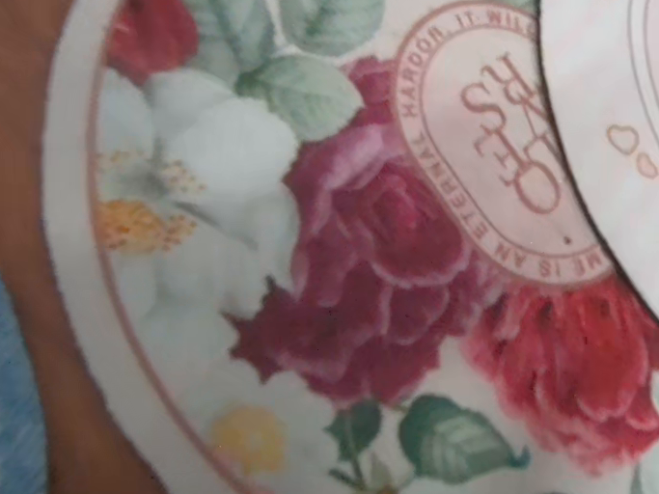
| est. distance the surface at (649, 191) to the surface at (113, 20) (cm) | 12.1 |
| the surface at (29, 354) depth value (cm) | 11.9 |
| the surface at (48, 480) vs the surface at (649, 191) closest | surface at (48, 480) |
